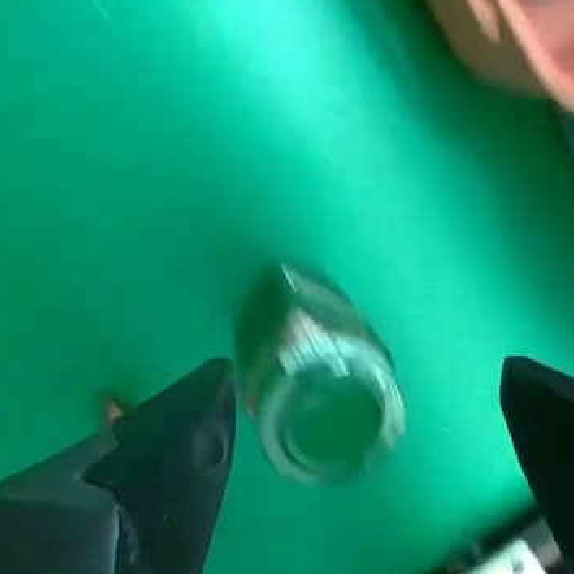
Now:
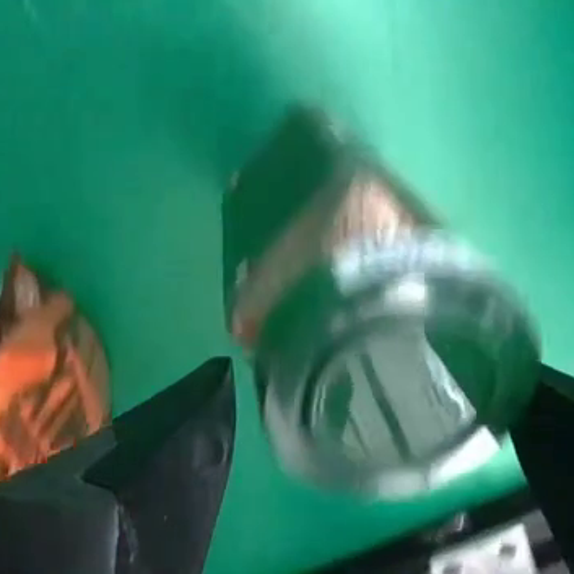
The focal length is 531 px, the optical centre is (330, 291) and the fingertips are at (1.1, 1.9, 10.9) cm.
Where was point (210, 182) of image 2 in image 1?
[225, 319]
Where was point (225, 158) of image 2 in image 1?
[232, 301]
